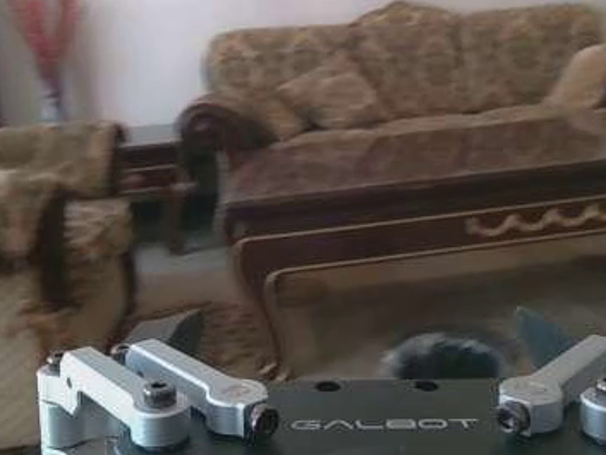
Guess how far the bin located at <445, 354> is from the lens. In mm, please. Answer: about 1402 millimeters
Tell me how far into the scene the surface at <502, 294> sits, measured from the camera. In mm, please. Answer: about 2278 millimeters
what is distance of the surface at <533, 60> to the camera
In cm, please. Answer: about 342.6 centimeters
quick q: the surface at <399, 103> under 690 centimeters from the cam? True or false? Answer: true
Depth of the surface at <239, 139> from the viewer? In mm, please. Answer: about 2867 millimeters
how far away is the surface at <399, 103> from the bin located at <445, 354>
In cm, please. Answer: about 224.2 centimeters
